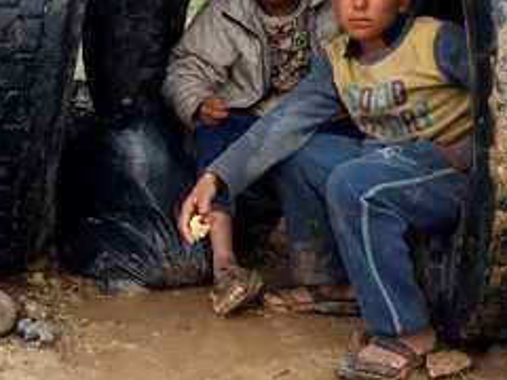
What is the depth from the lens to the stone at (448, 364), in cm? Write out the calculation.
Edges: (424, 367), (472, 358)
Physical size across the view ≈ 13.4 cm
Apparent size = sqrt((472 - 424)^2 + (367 - 358)^2) = 49 px
Focal length ≈ 1190 px
Distance from the camera = focal length * physical size / apparent size = 1190 * 13.4 / 49 = 325.4 cm
